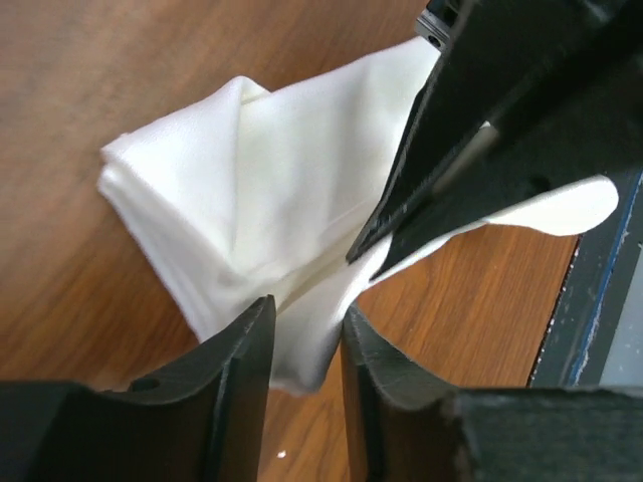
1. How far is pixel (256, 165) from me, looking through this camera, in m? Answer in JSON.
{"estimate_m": 0.176}
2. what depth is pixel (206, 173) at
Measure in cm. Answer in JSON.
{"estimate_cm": 16.0}
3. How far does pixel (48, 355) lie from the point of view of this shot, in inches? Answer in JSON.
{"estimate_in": 5.5}
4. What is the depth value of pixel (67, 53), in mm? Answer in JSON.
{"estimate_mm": 137}
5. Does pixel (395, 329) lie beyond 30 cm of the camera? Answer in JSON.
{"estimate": false}
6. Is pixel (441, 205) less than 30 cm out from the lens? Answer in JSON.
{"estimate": true}
